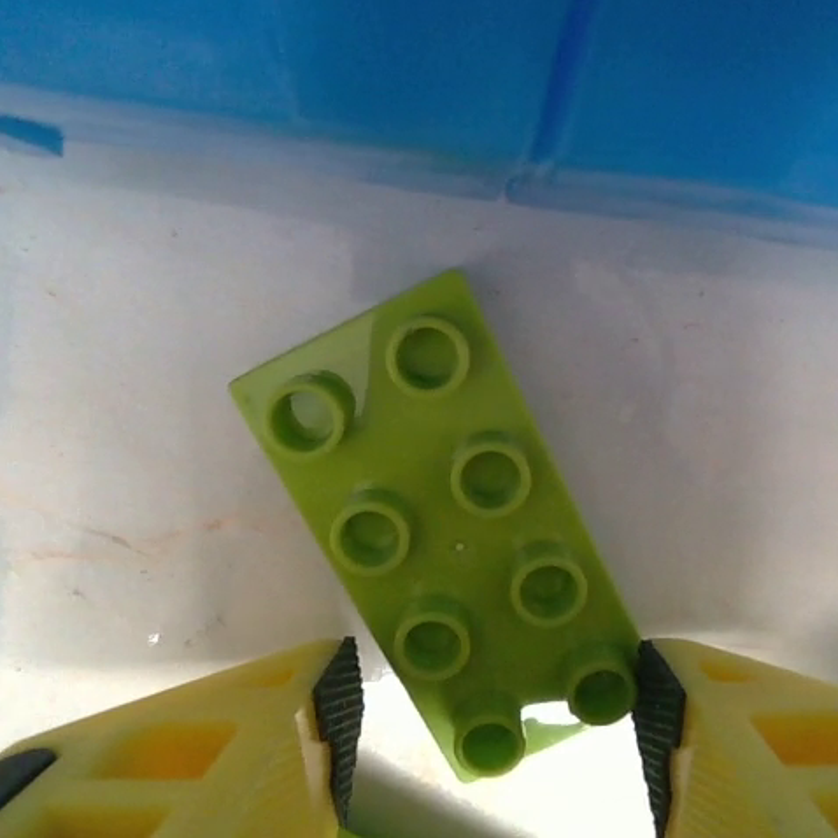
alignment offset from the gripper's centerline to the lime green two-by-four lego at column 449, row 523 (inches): 0 left, 1 up
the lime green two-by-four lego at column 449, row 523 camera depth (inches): 3
